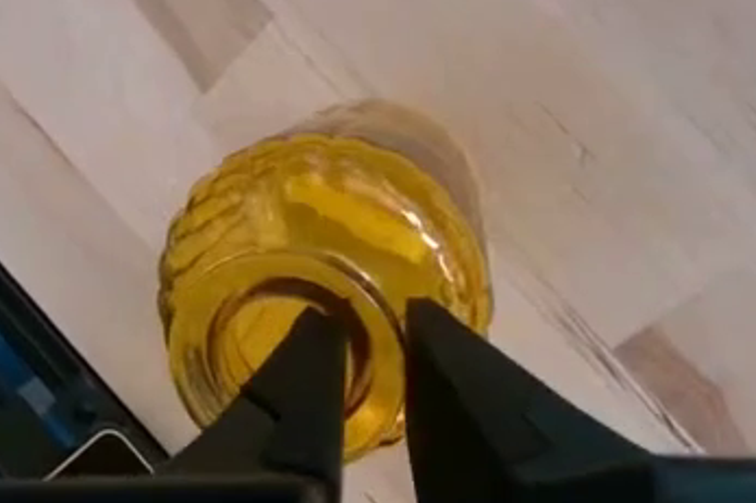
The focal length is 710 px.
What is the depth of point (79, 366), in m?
0.246
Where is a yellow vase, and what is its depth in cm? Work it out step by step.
Position in the image: (327, 223)
Opposite edges: (163, 317), (484, 255)
Span in pixels = sqrt((484 - 163)^2 + (317 - 255)^2) = 327 px
Real span: about 5.4 cm
Distance = focal length * real span / span in pixels = 710 * 5.4 / 327 = 11.7 cm
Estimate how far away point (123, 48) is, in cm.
21.0
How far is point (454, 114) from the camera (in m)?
0.182
